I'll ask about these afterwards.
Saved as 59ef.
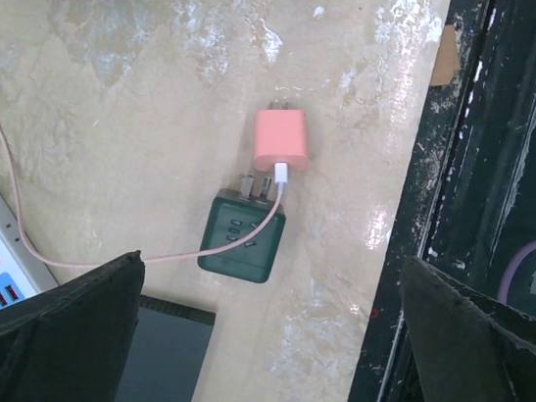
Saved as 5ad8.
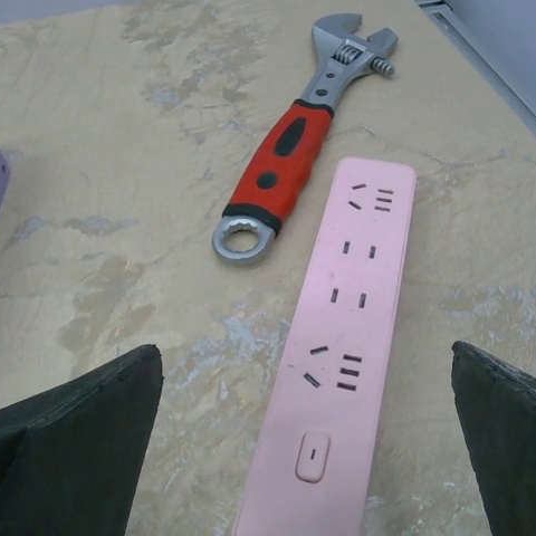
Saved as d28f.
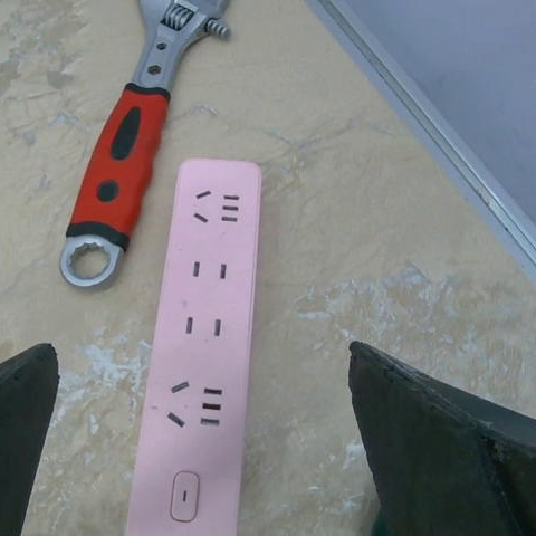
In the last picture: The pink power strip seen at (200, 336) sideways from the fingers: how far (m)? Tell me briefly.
Looks like 0.002 m left.
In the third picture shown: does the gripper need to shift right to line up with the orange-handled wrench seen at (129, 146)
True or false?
False.
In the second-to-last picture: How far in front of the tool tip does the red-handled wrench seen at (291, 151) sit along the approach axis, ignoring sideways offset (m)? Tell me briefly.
0.171 m.
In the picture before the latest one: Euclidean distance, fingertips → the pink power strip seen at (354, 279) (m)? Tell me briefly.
Roughly 0.084 m.
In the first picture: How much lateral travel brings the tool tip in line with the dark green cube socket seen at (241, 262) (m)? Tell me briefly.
Best guess: 0.032 m left.
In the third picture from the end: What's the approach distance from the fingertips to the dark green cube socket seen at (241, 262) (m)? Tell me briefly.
0.094 m.
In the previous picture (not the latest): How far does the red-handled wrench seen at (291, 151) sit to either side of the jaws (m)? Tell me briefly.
Approximately 0.010 m left.
